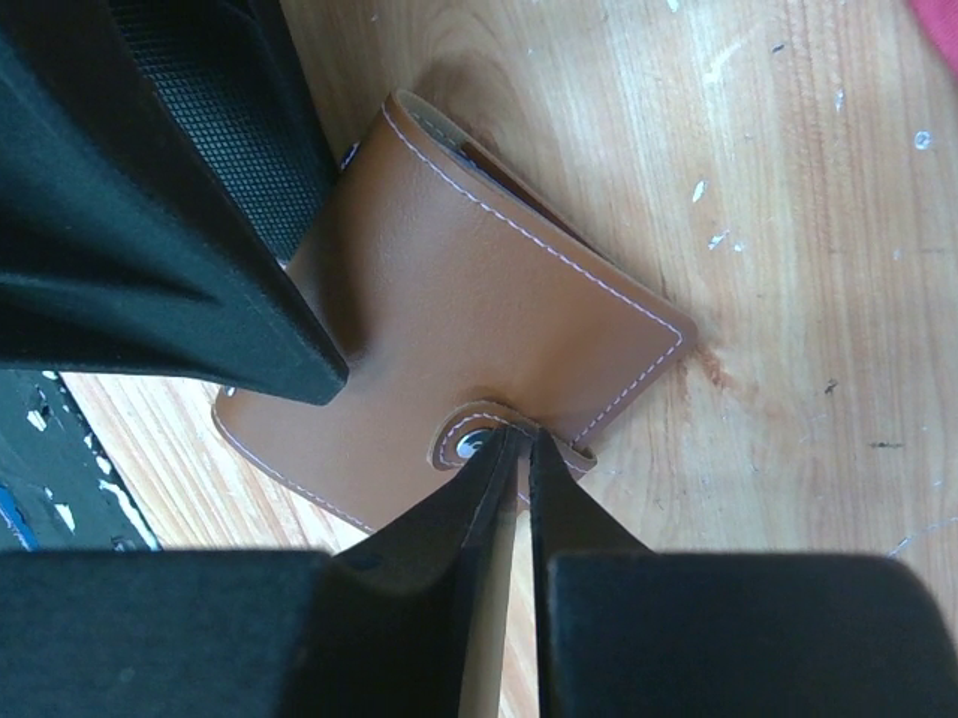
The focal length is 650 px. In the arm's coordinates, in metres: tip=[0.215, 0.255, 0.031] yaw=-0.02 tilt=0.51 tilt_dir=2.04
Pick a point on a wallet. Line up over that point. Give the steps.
Wallet: pixel (497, 329)
Going straight down, the gripper lands at: (538, 408)
Offset right in the picture ~ -0.004 m
Offset up in the picture ~ 0.028 m
Picture right, in the arm's axes = (cos(yaw), sin(yaw)) = (cos(-0.02), sin(-0.02)) = (1.000, -0.020)
Picture up, in the arm's axes = (-sin(yaw), cos(yaw)) = (0.020, 1.000)
Move = offset right * picture right + offset up * picture up = -0.004 * (1.000, -0.020) + 0.028 * (0.020, 1.000) = (-0.003, 0.028) m
Target = tip + move = (0.215, 0.255) + (-0.003, 0.028) = (0.212, 0.283) m
Length of the move = sqrt((-0.003)**2 + 0.028**2) = 0.028 m
Already lined up (within 0.02 m)? 0.028 >= 0.02, so no
